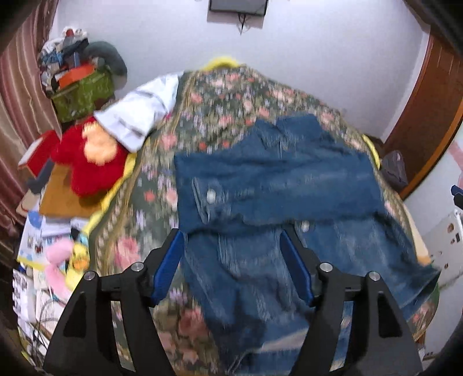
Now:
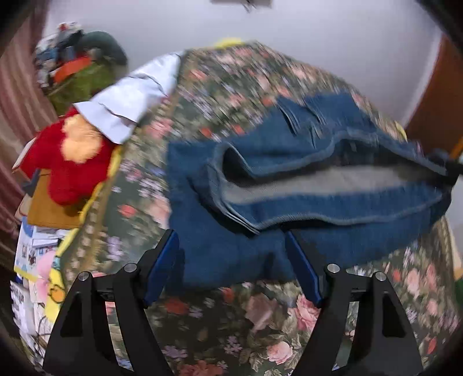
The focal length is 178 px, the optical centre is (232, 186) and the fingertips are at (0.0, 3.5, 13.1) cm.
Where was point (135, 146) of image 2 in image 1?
[149, 154]
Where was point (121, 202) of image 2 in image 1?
[144, 191]
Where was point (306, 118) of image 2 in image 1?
[276, 135]
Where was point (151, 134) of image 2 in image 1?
[160, 145]
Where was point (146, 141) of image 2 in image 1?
[157, 150]
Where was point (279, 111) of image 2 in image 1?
[255, 131]
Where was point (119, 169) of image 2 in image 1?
[138, 169]
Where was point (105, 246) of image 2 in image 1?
[132, 219]
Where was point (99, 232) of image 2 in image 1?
[126, 212]
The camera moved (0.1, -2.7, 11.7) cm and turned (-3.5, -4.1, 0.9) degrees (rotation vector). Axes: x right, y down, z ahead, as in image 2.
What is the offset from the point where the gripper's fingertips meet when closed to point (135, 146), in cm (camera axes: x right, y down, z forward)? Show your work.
Match in image 1: (149, 154)
Lens distortion: too large to triangulate
Depth by eye ~ 26.0 cm
Right of the camera ~ -16.0 cm
Down from the camera ~ -6.6 cm
Offset = (right, down, depth) - fingertips = (-16.0, -6.6, 26.0) - (0.0, 3.5, 13.1) = (-16.0, -10.1, 12.9) cm
Between the fingers? no
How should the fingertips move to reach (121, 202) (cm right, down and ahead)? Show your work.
Match in image 1: (144, 191)
Lens distortion: too large to triangulate
Depth by eye ~ 19.9 cm
Right of the camera ~ -14.4 cm
Down from the camera ~ 2.1 cm
Offset = (right, down, depth) - fingertips = (-14.4, 2.1, 19.9) - (0.0, 3.5, 13.1) = (-14.4, -1.4, 6.8) cm
Between the fingers? no
